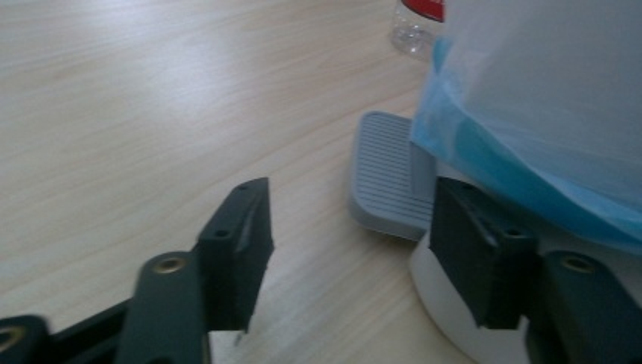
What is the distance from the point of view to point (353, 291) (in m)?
0.148

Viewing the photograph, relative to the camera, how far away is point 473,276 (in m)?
0.078

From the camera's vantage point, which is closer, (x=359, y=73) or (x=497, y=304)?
(x=497, y=304)

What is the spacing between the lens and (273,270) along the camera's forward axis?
0.487 feet

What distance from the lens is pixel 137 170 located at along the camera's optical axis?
0.553 feet

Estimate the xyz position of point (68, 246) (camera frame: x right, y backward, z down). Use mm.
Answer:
(-109, -140, 28)

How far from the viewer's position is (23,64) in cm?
20.1

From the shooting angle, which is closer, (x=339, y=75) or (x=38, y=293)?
(x=38, y=293)

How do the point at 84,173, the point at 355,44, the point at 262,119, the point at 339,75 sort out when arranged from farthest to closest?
the point at 355,44, the point at 339,75, the point at 262,119, the point at 84,173

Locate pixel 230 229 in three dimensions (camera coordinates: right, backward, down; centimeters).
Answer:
(-2.1, -7.5, 1.1)

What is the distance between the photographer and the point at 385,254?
162 mm

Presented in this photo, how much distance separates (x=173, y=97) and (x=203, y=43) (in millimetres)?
65

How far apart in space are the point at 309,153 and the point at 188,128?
7.2cm

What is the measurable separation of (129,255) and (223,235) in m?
0.093

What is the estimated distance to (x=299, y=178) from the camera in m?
0.182

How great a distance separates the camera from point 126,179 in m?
0.164

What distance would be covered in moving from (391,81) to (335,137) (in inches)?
3.17
